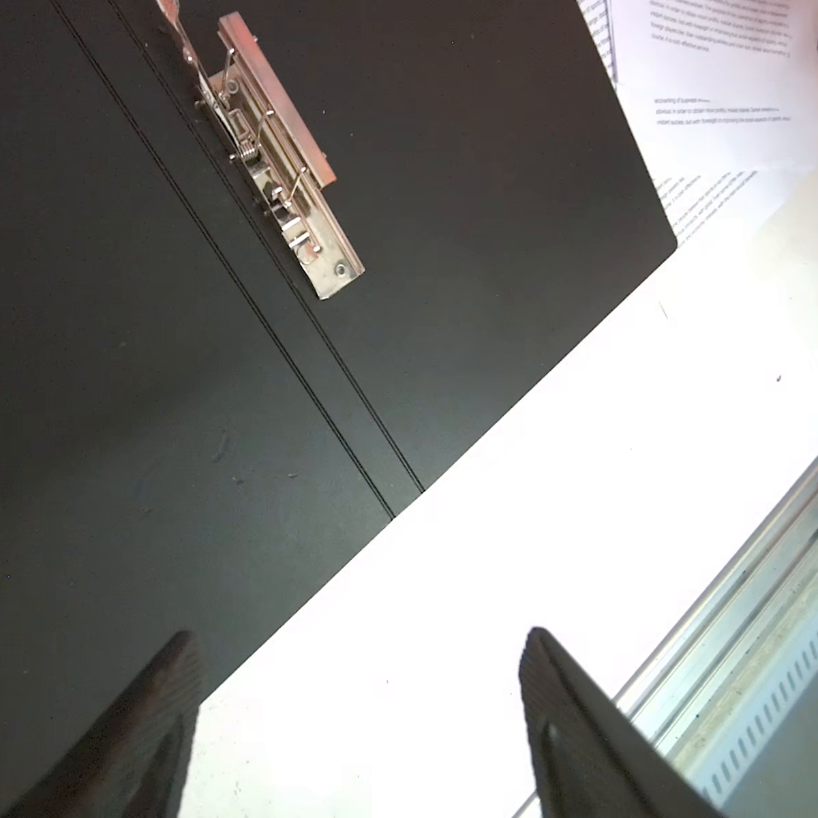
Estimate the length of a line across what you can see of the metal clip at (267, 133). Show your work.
True span ≈ 3.6 cm
Edges: (229, 156), (299, 115)
Span in the image = √((299 − 229)² + (156 − 115)²) = 81 px
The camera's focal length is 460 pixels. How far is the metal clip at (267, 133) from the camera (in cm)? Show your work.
Depth = focal length × true span / span in the image = 460 × 3.6 / 81 = 20.4 cm
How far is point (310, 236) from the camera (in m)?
0.216
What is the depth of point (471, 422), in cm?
24.9
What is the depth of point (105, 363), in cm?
18.9
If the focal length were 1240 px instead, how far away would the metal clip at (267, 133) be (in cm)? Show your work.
Depth = focal length × true span / span in the image = 1240 × 3.6 / 81 = 55.1 cm
